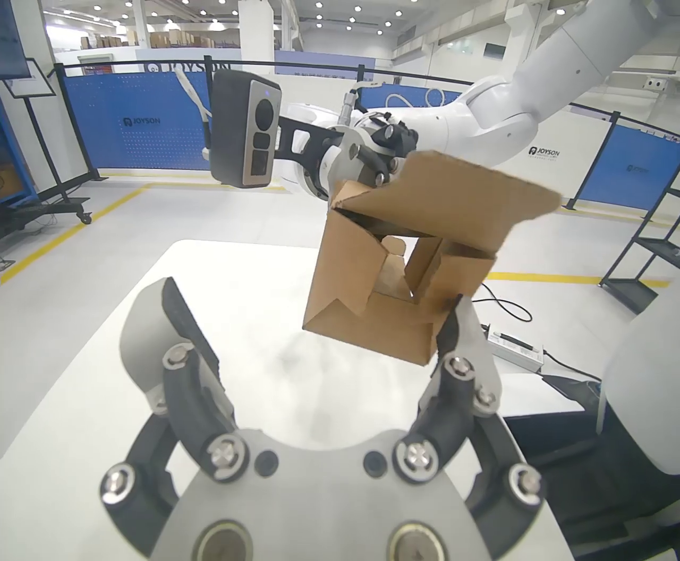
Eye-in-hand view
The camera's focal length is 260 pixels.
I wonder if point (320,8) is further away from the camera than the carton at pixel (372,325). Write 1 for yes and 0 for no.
1
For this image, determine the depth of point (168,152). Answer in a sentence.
It's 2.70 meters away.
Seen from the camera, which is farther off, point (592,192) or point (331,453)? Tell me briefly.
Probably point (592,192).
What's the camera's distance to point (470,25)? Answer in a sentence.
The depth is 3.85 meters.
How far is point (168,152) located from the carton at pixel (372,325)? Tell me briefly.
3.43 meters or so.
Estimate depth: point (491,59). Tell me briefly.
Roughly 3.95 meters from the viewpoint.
